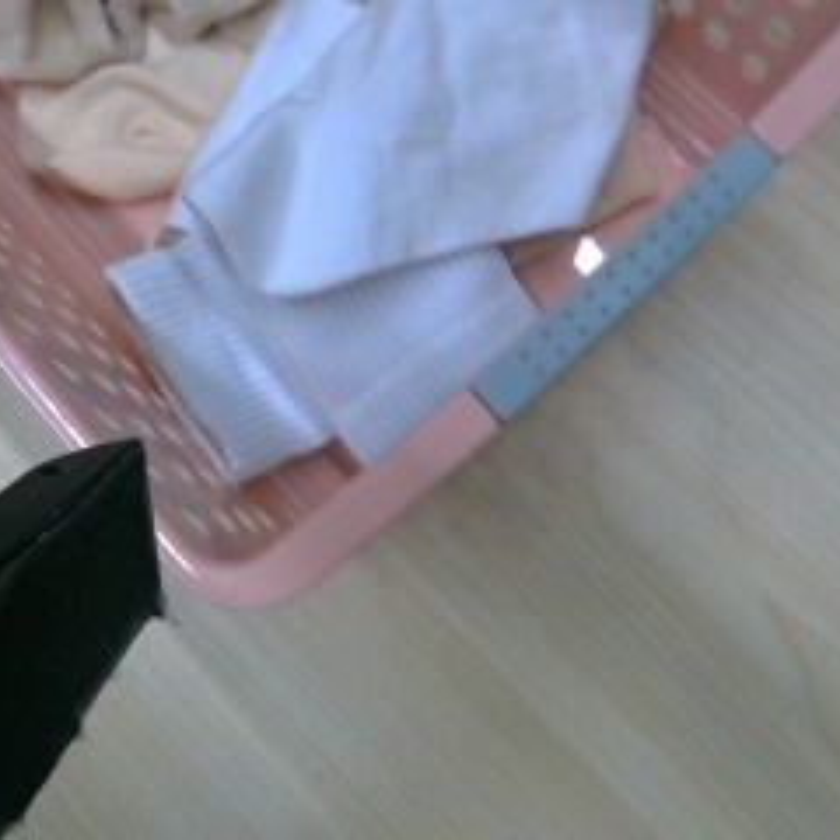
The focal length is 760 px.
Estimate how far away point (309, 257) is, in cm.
21.3
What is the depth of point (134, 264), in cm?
20.2
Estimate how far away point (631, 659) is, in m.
0.218
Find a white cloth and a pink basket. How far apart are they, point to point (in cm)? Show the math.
White cloth: pixel (414, 148), depth ≈ 21.7 cm
Pink basket: pixel (761, 61), depth ≈ 21.7 cm
Gap across the image ≈ 10.3 cm
Depth gap = 21.7 − 21.7 = 0.0 cm
Total distance = √(gap across the image² + depth gap²) = √(10.3² + 0.0²) = 10.3 cm
